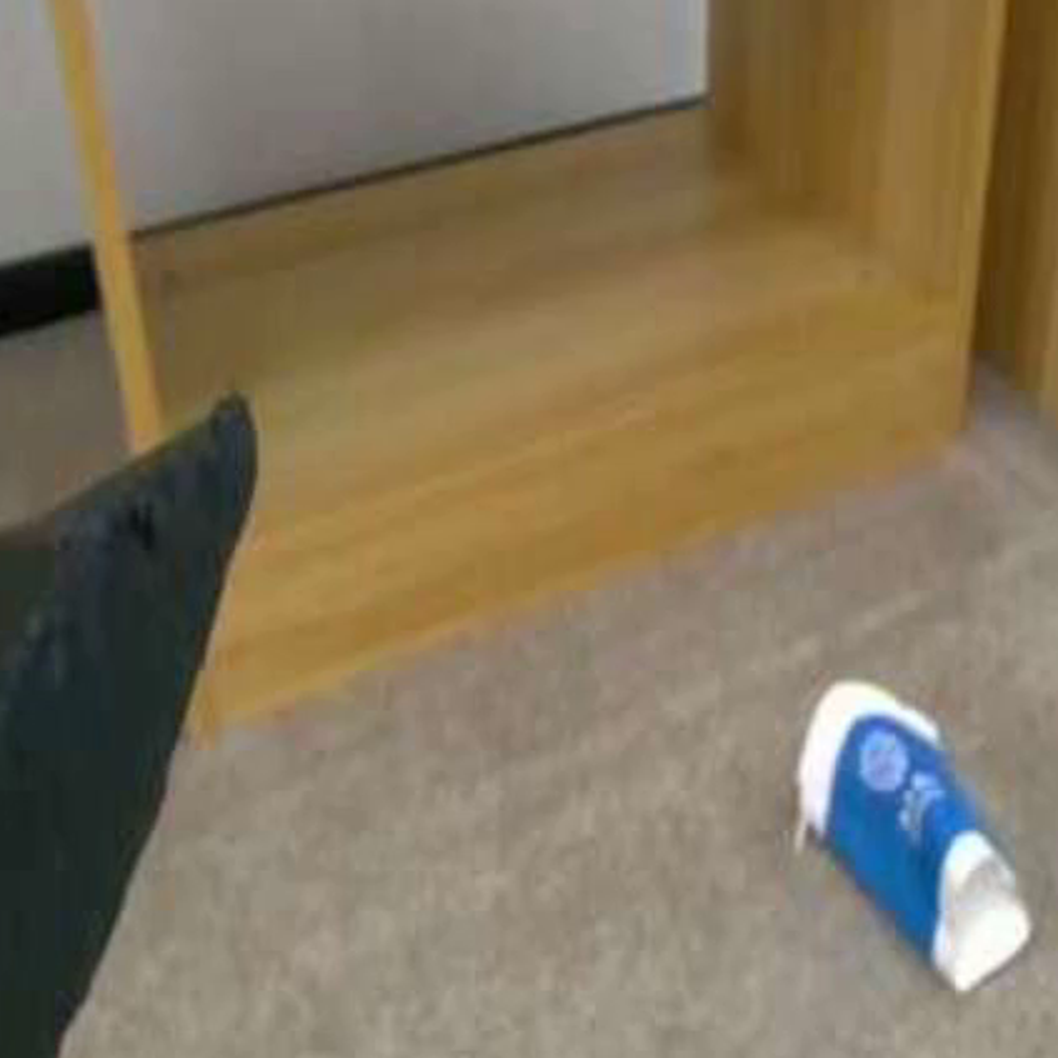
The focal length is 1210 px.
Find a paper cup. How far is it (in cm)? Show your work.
Position in the image: (911, 826)
Opposite edges: (856, 889), (962, 783)
Size in the image = √((962 - 856)² + (889 - 783)²) = 150 px
True size ≈ 7.1 cm
Depth = focal length × true size / size in the image = 1210 × 7.1 / 150 = 57.3 cm
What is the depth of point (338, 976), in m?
0.594
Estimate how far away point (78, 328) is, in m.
1.059
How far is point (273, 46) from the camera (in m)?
1.064
